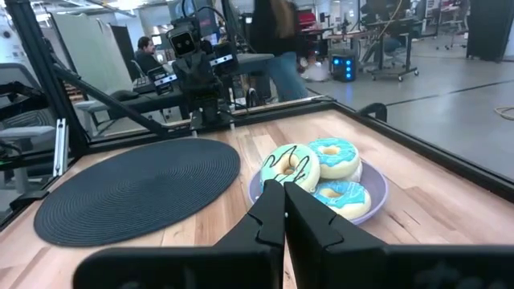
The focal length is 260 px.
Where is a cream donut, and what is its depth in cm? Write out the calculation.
Location: (291, 164)
Endpoints: (263, 162), (319, 170)
Apparent size = sqrt((319 - 263)^2 + (170 - 162)^2) = 57 px
Real size ≈ 7.8 cm
Distance from the camera = focal length * real size / apparent size = 260 * 7.8 / 57 = 35.6 cm
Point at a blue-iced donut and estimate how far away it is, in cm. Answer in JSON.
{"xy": [343, 195], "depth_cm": 32.0}
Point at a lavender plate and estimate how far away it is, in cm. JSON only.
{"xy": [373, 181], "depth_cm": 37.7}
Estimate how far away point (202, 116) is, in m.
0.734
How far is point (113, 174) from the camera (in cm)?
55.4
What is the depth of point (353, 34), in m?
3.824
